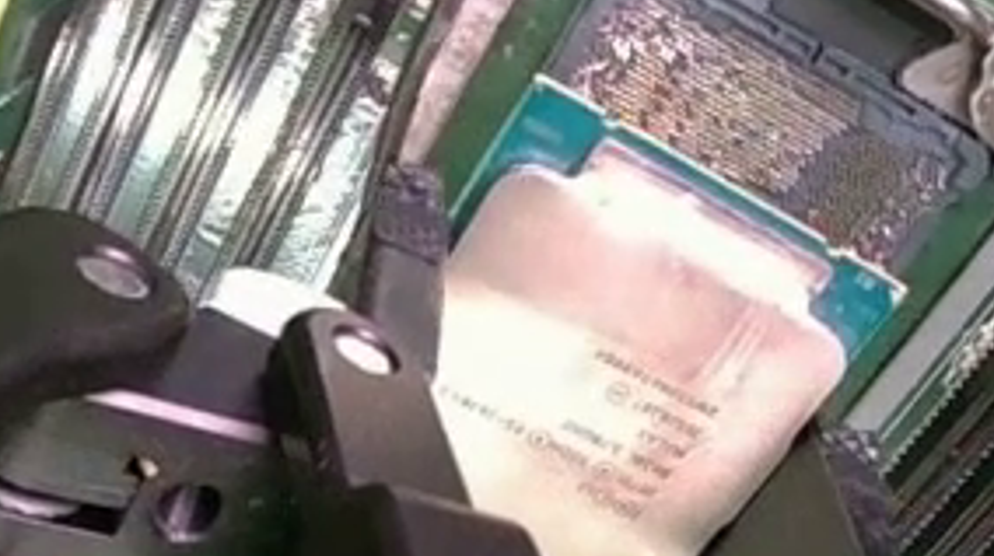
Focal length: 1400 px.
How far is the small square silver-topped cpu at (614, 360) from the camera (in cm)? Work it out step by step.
Real size ≈ 4.2 cm
Opposite edges: (446, 259), (779, 459)
Size in pixels = √((779 - 446)² + (459 - 259)²) = 388 px
Distance from the camera = focal length × real size / size in pixels = 1400 × 4.2 / 388 = 15.2 cm
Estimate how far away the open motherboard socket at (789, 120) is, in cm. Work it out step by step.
Real size ≈ 5.0 cm
Opposite edges: (589, 4), (946, 212)
Size in pixels = √((946 - 589)² + (212 - 4)²) = 413 px
Distance from the camera = focal length × real size / size in pixels = 1400 × 5.0 / 413 = 16.9 cm
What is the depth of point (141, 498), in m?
0.102
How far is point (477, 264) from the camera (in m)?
0.139
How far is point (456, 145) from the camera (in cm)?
16.6
